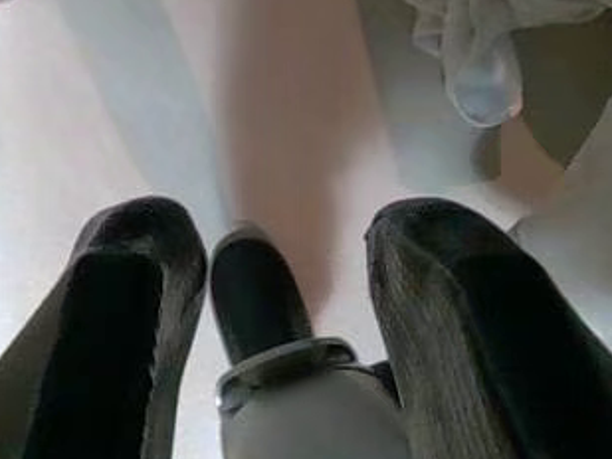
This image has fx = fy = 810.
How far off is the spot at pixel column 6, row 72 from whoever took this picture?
63.1 cm
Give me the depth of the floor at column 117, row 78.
63.8 cm
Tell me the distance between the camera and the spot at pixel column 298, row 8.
63.3 cm
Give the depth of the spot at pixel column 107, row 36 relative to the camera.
63.4 cm
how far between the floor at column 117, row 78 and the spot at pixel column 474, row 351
60.6 cm
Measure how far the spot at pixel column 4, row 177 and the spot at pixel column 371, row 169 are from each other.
29.8 cm
